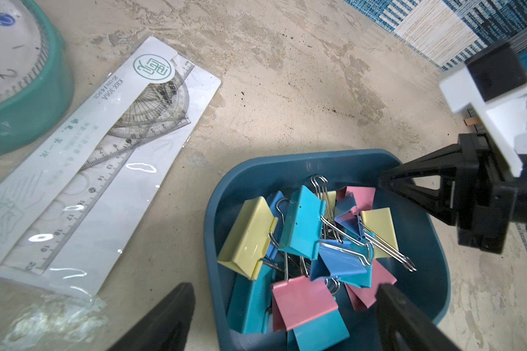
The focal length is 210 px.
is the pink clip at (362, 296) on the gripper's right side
yes

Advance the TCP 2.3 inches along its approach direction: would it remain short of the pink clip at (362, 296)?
yes

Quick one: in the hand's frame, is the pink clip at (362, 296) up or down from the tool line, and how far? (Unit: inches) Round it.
5 inches down.

